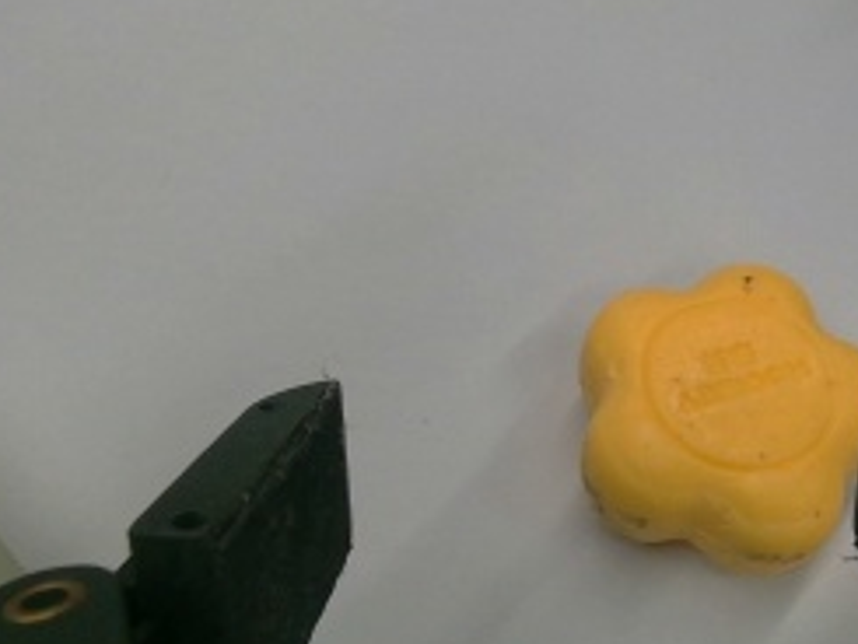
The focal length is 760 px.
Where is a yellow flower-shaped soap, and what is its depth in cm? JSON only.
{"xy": [723, 386], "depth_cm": 14.8}
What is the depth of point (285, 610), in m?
0.08
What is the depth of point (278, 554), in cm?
7.5
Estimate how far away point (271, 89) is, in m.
0.24
